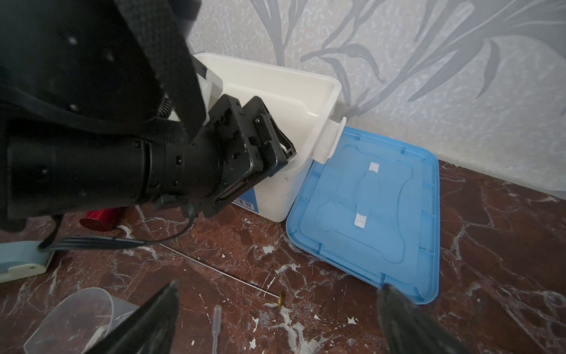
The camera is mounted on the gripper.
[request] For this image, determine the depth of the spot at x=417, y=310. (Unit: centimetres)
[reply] roughly 7.2 cm
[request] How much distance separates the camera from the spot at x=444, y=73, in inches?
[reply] roughly 15.9 in
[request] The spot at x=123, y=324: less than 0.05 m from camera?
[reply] nope
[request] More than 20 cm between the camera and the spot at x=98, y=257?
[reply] yep
